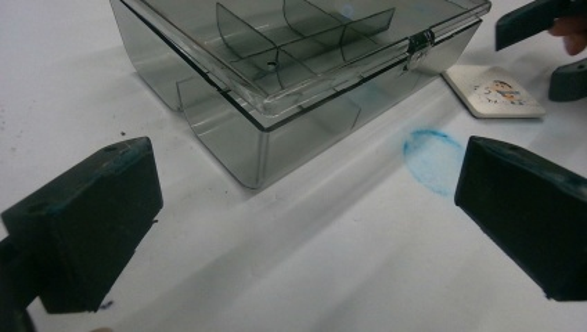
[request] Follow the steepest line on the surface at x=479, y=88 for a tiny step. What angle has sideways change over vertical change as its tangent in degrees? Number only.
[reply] 85
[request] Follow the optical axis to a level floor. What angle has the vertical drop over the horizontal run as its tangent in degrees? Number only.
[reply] 51
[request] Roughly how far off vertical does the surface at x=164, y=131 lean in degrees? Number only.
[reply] 90
